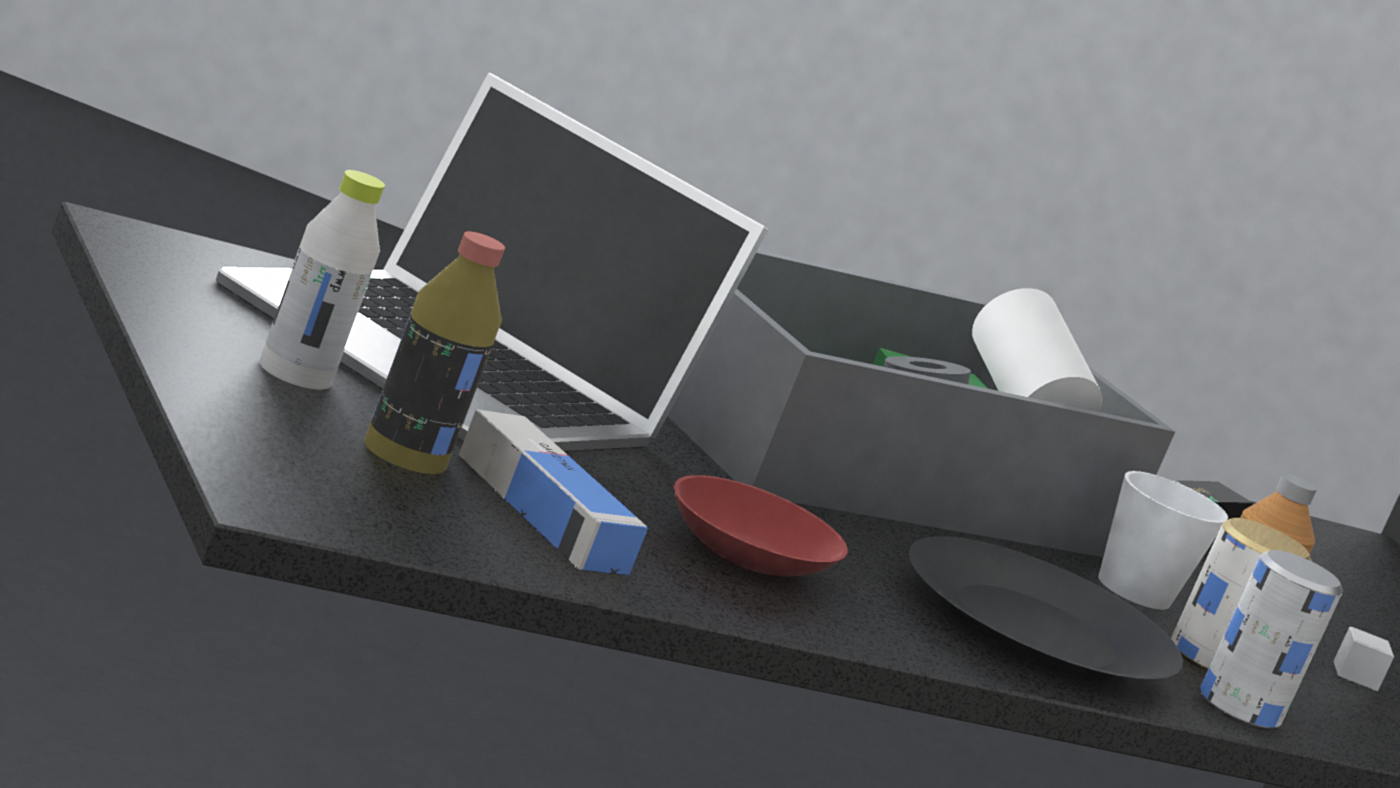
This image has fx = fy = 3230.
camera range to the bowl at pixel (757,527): 2.39 m
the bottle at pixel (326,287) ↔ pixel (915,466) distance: 0.52 m
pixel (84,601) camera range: 3.62 m
